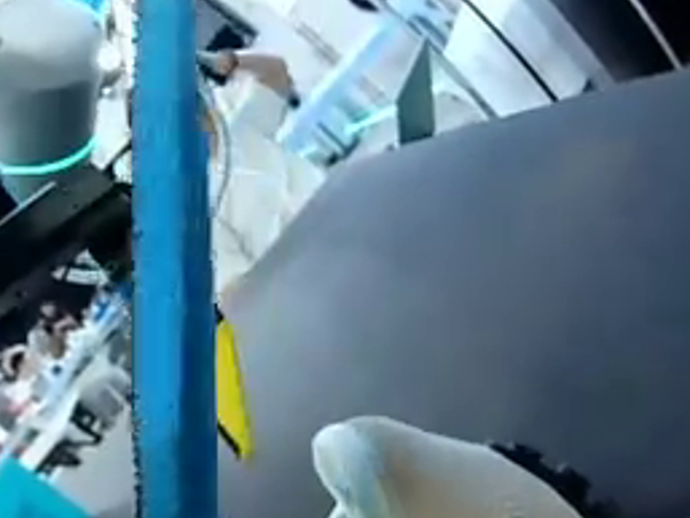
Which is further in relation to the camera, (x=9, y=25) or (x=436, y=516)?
(x=9, y=25)

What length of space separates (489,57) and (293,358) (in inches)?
64.00

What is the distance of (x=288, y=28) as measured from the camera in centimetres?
480.0

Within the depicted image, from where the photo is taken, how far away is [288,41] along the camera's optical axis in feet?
16.30

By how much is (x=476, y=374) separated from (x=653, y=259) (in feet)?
0.38

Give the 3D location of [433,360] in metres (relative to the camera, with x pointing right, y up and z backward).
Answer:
(0.057, -0.061, -0.349)

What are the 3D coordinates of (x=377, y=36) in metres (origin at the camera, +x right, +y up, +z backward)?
(0.168, 0.859, -2.110)

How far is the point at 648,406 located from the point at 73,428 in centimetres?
230.3

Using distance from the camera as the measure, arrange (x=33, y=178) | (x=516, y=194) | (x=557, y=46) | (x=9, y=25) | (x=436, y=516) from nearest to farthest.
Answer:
(x=436, y=516), (x=9, y=25), (x=33, y=178), (x=516, y=194), (x=557, y=46)

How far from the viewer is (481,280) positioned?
373 mm

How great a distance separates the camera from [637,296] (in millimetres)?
247

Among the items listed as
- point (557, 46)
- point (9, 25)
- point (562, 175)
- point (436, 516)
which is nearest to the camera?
point (436, 516)

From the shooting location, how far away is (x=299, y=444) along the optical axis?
15.59 inches

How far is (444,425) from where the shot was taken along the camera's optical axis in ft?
0.96

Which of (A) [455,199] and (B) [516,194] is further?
(A) [455,199]

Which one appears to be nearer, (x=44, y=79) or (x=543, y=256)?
(x=44, y=79)

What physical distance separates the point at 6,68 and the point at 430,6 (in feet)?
8.46

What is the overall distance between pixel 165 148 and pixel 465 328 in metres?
0.30

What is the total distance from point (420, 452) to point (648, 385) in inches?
5.80

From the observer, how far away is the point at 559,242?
330 millimetres

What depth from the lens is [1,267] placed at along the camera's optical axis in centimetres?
16.2

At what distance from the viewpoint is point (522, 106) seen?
1.96 meters

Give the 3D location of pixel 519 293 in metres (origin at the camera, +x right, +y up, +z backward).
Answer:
(0.105, -0.018, -0.327)
